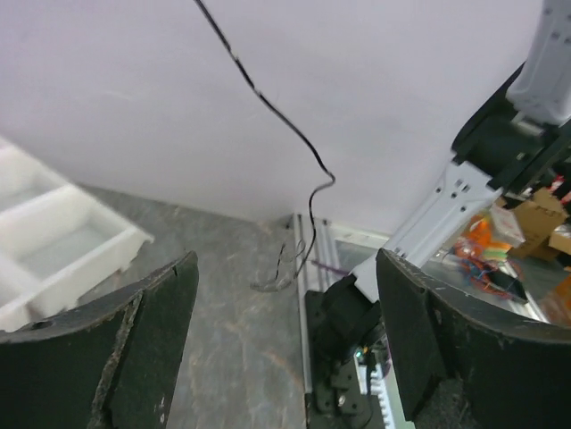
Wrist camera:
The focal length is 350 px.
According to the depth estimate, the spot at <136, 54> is 0.544 metres from the camera.
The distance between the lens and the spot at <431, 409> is 0.092 metres.
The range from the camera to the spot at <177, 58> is 0.549 metres.
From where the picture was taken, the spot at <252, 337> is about 0.513 metres away.
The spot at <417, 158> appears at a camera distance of 0.696 metres.
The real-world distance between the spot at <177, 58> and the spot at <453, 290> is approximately 0.570 metres.
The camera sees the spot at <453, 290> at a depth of 0.101 metres.
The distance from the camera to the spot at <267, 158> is 0.672 metres.
